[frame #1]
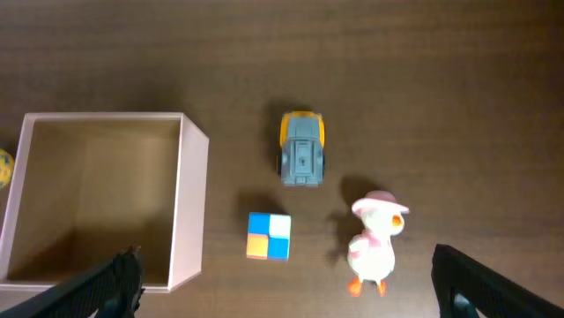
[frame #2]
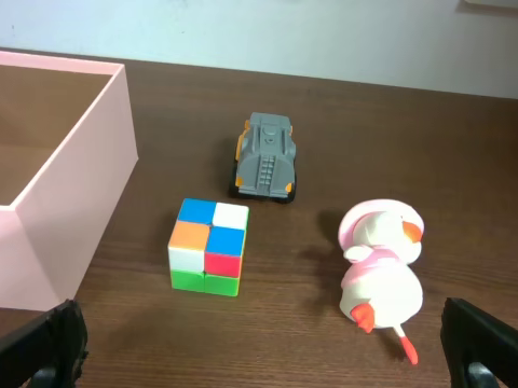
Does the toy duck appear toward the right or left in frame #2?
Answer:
right
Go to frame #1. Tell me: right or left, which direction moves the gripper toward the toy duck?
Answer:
right
